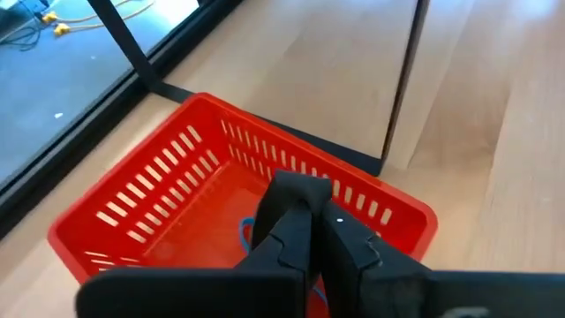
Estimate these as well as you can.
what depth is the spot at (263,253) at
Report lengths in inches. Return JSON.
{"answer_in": 2.5}
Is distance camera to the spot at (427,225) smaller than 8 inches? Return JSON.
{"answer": true}
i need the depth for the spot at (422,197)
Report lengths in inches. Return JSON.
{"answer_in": 7.1}
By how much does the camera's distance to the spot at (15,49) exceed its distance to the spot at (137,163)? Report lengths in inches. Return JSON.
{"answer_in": 73.6}
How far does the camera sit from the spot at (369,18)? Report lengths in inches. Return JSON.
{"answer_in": 11.4}
